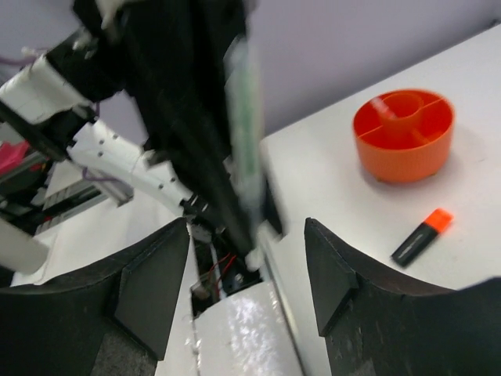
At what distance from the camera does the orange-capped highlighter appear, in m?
0.445 m
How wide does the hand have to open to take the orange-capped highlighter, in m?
0.026 m
